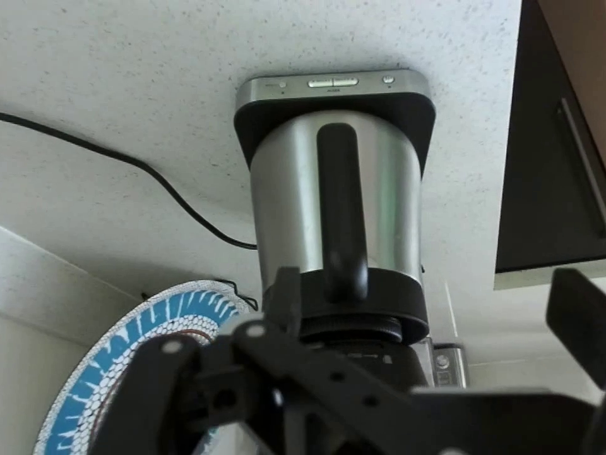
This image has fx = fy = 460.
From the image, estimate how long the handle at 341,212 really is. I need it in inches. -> roughly 4.7 inches
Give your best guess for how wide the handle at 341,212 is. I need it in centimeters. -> roughly 2.7 centimeters
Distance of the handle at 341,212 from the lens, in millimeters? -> roughly 292 millimeters
